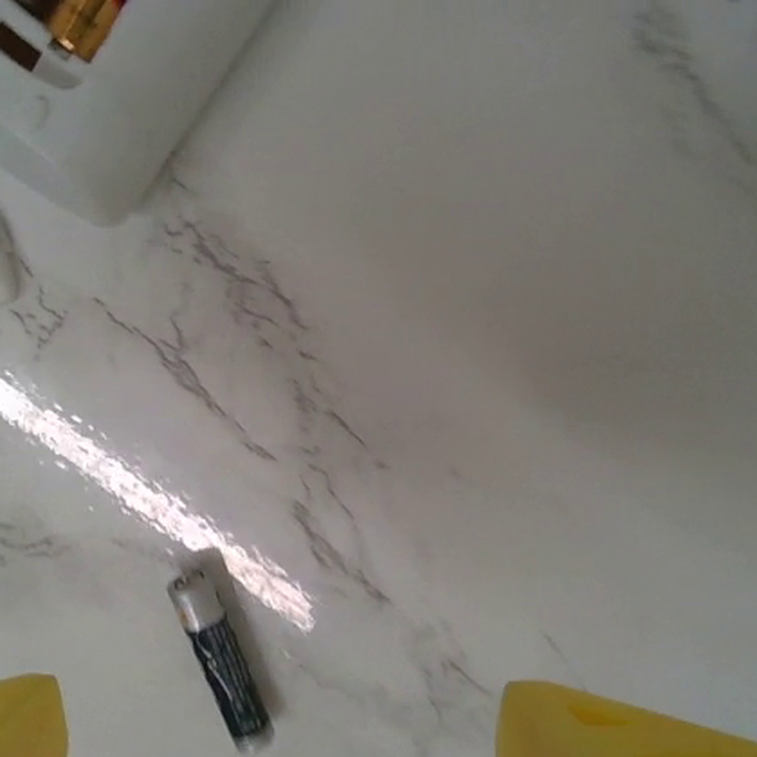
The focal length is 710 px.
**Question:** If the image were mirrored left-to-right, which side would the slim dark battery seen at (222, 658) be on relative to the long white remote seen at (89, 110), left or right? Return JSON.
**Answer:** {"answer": "left"}

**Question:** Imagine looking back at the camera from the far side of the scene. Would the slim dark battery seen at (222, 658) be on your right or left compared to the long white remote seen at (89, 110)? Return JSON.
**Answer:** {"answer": "left"}

